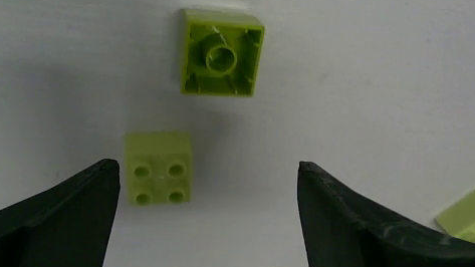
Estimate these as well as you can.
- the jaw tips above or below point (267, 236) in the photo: above
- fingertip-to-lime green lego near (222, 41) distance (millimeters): 52
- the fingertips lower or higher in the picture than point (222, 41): lower
